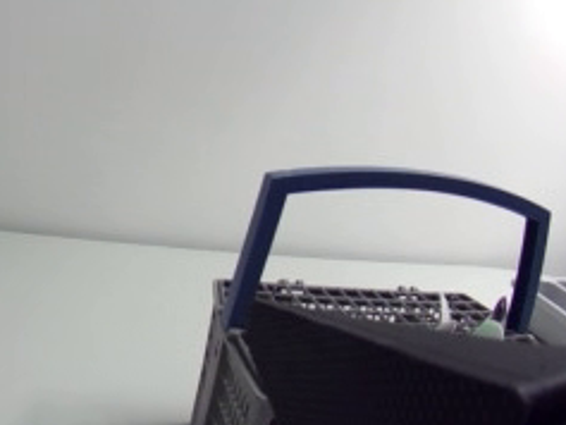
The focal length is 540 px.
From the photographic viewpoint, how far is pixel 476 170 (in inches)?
38.67

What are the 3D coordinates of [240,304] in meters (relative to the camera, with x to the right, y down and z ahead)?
(-0.022, 0.049, 0.290)

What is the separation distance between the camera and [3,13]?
2.118 feet

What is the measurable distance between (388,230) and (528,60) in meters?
0.447

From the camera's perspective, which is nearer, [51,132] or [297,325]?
[297,325]

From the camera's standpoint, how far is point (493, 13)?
0.919 meters

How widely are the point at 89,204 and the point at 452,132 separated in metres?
0.636

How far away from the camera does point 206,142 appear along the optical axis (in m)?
0.795

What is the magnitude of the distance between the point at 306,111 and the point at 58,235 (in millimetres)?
426

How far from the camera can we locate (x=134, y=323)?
1.752ft

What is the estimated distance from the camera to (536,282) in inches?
14.33

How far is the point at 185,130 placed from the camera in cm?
77.9

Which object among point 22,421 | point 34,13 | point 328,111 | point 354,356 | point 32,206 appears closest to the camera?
point 354,356

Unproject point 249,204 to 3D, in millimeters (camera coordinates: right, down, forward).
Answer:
(-52, -13, 844)

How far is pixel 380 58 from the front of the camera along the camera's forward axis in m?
0.858

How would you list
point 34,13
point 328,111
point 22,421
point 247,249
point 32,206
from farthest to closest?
1. point 328,111
2. point 32,206
3. point 34,13
4. point 22,421
5. point 247,249

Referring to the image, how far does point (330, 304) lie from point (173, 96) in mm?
501

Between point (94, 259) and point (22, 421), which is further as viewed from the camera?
point (94, 259)

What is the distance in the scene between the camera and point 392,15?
33.41 inches

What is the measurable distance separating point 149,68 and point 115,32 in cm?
7.1

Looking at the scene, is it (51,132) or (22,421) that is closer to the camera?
(22,421)

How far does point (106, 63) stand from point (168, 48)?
9.3cm

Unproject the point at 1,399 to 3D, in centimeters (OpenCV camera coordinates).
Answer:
(-20.1, 14.7, 35.0)
